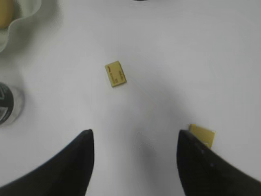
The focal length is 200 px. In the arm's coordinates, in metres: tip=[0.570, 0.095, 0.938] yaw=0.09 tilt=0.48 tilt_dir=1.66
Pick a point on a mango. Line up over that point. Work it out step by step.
Mango: pixel (5, 14)
Going straight down, the gripper lands at: (132, 126)
Gap right in the picture ≈ -0.175 m
Gap up in the picture ≈ 0.151 m
Picture right, in the arm's axes = (cos(yaw), sin(yaw)) = (cos(0.09), sin(0.09)) = (0.996, 0.090)
Picture up, in the arm's axes = (-sin(yaw), cos(yaw)) = (-0.090, 0.996)
Move = gap right · picture right + gap up · picture up = -0.175 · (0.996, 0.090) + 0.151 · (-0.090, 0.996) = (-0.188, 0.135) m
New position = tip + move = (0.570, 0.095) + (-0.188, 0.135) = (0.382, 0.230) m
Distance to move = √((-0.188)² + 0.135²) = 0.231 m
Already lined up (within 0.02 m)? 0.231 ≥ 0.02, so no
